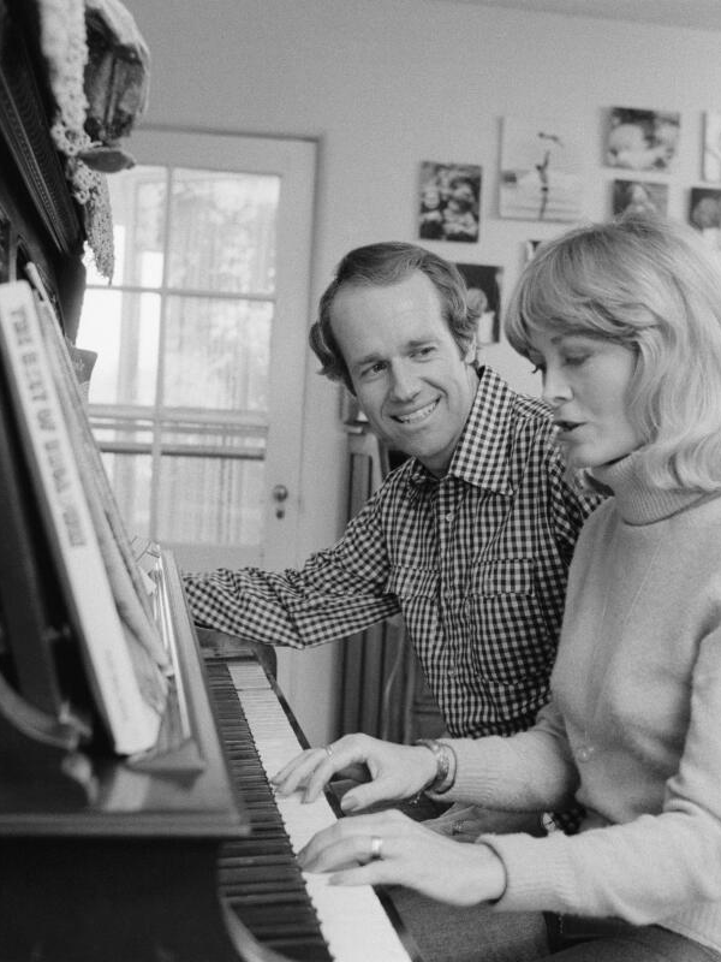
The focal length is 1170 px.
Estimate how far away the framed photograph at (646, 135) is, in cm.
477.0
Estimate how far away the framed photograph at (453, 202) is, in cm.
462.9
